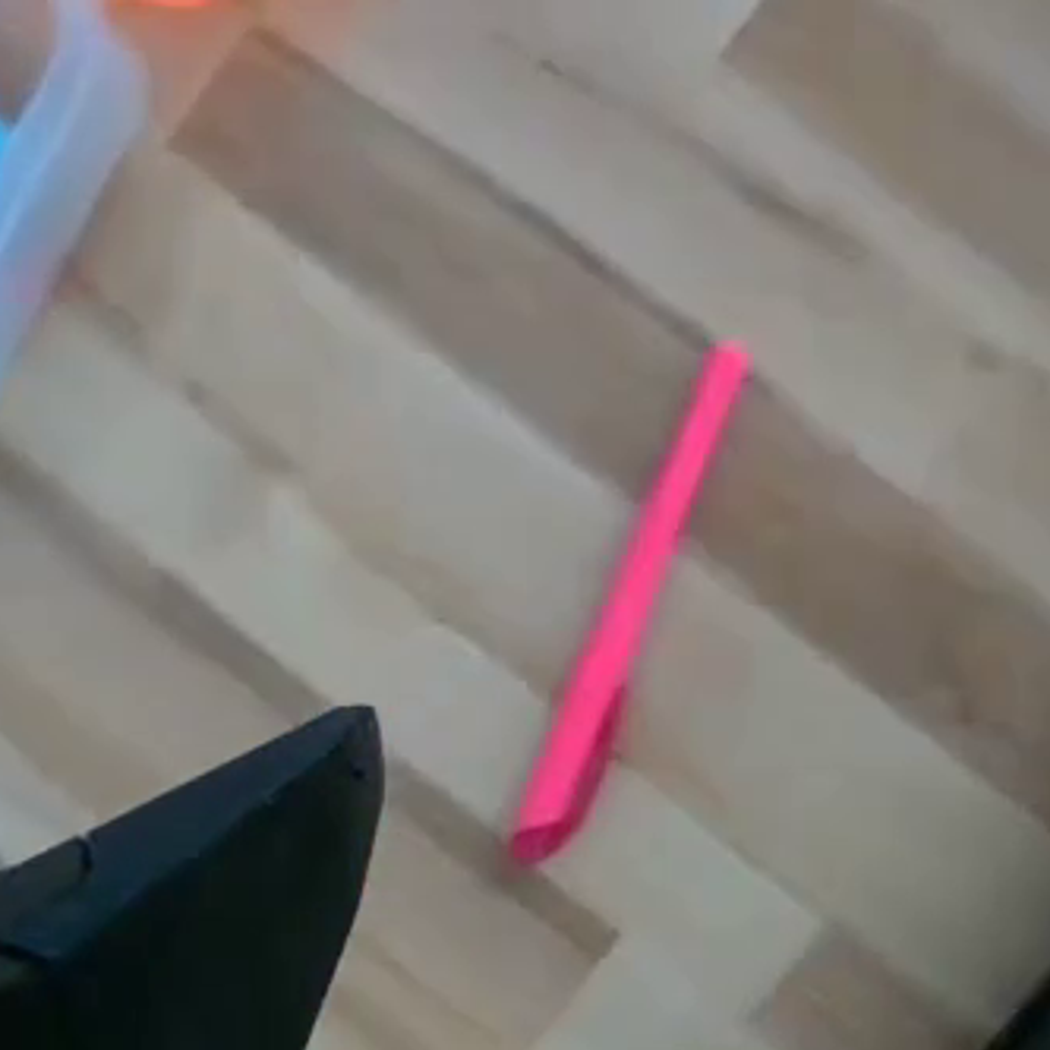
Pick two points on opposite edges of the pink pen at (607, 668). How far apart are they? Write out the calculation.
Physical size ≈ 14.0 cm
Endpoints: (531, 867), (732, 346)
Apparent size = √((732 − 531)² + (867 − 346)²) = 558 px
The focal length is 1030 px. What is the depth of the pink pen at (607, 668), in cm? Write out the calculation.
Distance = focal length × physical size ÷ apparent size = 1030 × 14.0 ÷ 558 = 25.8 cm
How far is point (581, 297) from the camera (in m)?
0.255
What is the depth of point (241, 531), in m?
0.264
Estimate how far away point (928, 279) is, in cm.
24.9
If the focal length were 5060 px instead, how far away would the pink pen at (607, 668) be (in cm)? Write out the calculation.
Distance = focal length × physical size ÷ apparent size = 5060 × 14.0 ÷ 558 = 127.0 cm
